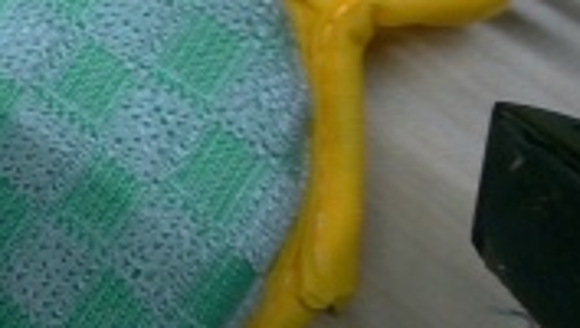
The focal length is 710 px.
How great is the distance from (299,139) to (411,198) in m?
0.03

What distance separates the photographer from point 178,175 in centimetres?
9.6

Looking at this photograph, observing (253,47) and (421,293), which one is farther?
(421,293)

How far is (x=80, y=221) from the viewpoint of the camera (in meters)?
0.10

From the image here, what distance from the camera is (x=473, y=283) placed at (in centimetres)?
12.5

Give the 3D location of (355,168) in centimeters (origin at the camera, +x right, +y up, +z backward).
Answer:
(0.9, -0.1, -11.3)

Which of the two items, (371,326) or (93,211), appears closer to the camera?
(93,211)

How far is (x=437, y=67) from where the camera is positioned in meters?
0.13

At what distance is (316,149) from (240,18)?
2.4cm

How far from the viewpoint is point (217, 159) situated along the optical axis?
0.10 m

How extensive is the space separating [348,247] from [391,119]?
0.03m

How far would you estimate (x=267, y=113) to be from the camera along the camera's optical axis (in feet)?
0.32

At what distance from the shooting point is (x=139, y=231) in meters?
0.10

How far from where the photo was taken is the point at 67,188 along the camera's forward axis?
9.5 centimetres

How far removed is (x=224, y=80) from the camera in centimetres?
9.7

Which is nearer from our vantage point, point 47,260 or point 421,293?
point 47,260

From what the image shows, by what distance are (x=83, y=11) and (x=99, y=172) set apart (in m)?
0.02

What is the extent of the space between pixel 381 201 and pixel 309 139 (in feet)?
0.07

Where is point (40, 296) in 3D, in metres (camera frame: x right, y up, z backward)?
(-0.034, -0.018, -0.094)

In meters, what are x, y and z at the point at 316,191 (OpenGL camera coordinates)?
(0.003, -0.004, -0.111)

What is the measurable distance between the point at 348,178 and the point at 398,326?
28 mm
